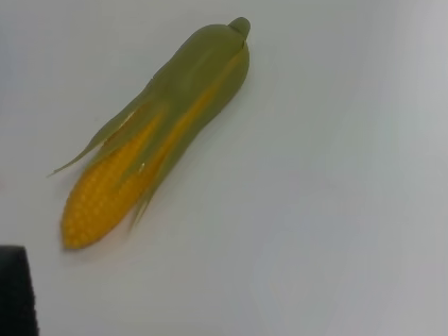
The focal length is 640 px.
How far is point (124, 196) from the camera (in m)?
0.403
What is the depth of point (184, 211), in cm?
41.4
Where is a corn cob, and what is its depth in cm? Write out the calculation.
Pixel: (156, 133)
Edge pixels: (60, 231), (246, 46)
Size in pixels = sqrt((246 - 60)**2 + (231 - 46)**2) = 262 px
Real size ~ 17.2 cm
Depth = focal length * real size / size in pixels = 640 * 17.2 / 262 = 42.0 cm
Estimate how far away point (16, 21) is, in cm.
53.8
